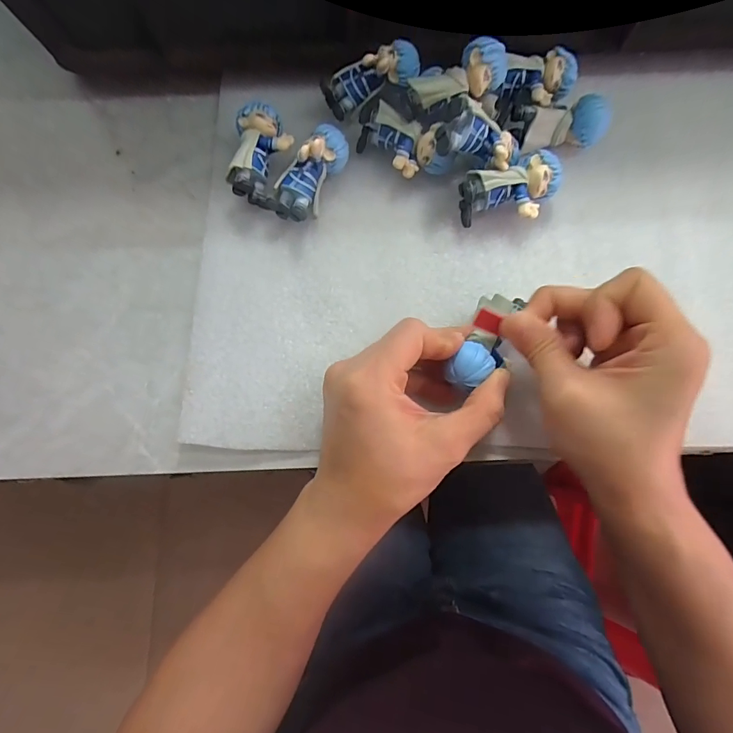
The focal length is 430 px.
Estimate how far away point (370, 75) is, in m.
0.257
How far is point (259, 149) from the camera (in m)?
0.256
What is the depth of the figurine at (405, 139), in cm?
27.1
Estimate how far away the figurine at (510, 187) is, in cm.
26.4
